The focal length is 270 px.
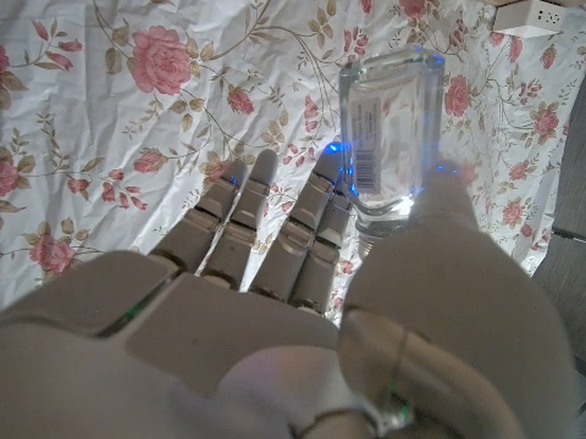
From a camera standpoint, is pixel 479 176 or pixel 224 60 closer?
pixel 224 60

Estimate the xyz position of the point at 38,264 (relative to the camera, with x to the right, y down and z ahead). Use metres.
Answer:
(-0.376, 0.061, 0.405)

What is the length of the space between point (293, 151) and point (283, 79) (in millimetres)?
110

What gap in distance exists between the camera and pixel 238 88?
1.462 feet

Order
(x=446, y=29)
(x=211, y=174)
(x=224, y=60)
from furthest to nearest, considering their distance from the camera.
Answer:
(x=446, y=29) > (x=211, y=174) > (x=224, y=60)

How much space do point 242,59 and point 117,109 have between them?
19.4cm

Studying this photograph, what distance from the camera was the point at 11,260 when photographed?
39.1 cm

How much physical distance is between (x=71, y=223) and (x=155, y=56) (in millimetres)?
254

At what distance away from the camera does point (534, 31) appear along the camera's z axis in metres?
0.633

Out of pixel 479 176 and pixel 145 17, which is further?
pixel 479 176

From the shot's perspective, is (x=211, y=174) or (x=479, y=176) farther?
(x=479, y=176)

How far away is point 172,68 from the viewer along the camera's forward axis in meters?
0.402

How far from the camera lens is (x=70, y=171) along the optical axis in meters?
0.385

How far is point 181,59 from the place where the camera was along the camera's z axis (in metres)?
0.403

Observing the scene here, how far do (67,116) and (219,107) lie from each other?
20.1 cm

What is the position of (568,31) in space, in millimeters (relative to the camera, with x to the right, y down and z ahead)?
(673, -425, 680)

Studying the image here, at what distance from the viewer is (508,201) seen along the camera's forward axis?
826 mm

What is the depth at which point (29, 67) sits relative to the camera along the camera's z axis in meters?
0.341

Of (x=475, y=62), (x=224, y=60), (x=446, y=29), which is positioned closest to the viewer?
(x=224, y=60)

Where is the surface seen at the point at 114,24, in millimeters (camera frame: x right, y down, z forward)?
(-229, -231, 360)

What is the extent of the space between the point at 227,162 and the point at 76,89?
21.5 centimetres

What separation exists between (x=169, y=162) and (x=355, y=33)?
1.244 feet

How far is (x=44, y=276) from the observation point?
1.354 ft
